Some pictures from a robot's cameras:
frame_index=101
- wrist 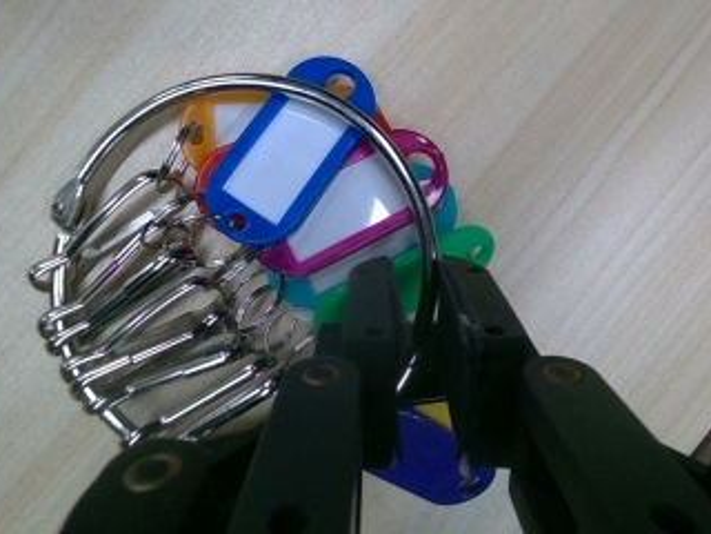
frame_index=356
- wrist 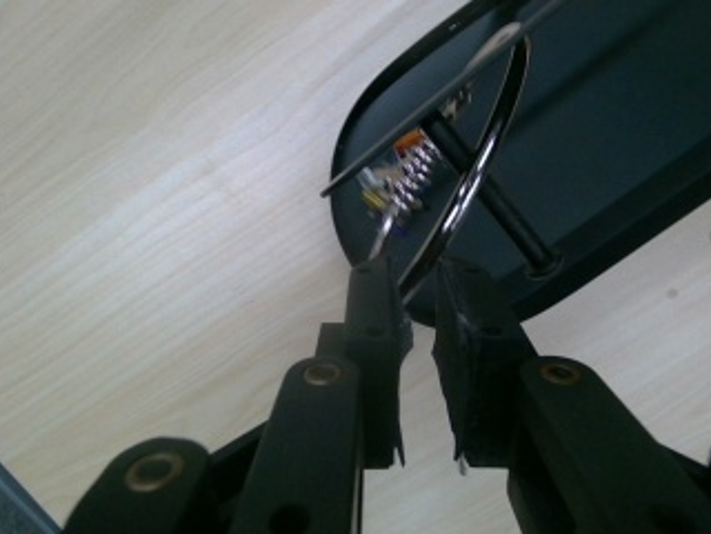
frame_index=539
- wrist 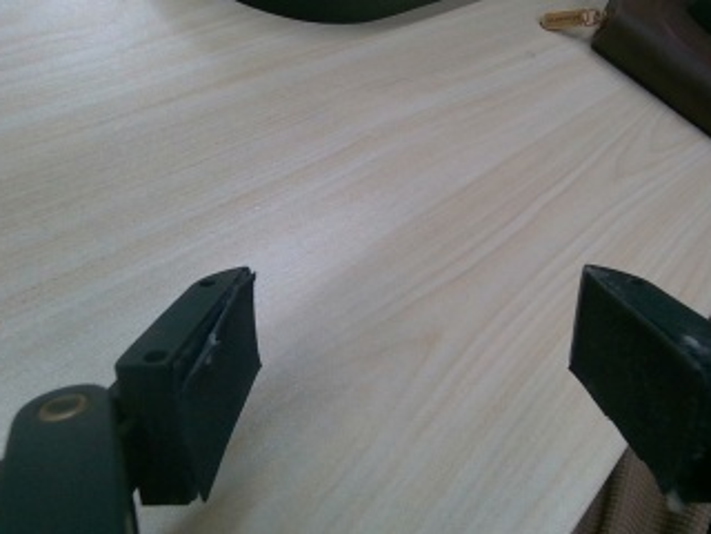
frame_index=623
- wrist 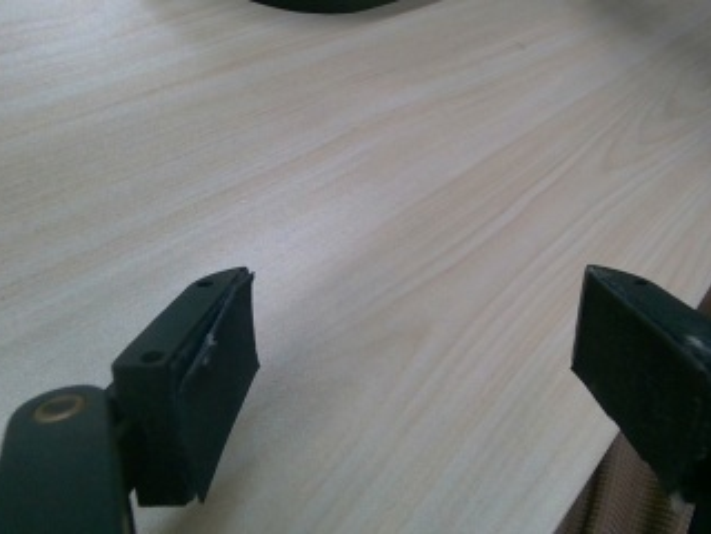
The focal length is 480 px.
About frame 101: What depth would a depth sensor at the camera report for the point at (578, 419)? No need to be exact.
Roughly 60 mm from the viewpoint.
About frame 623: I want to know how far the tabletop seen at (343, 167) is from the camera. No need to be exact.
Looks like 180 mm.
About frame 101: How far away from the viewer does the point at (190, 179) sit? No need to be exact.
The depth is 114 mm.
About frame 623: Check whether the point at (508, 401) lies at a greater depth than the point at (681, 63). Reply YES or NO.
NO.
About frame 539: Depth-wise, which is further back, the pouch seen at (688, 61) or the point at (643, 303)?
The pouch seen at (688, 61) is deeper.
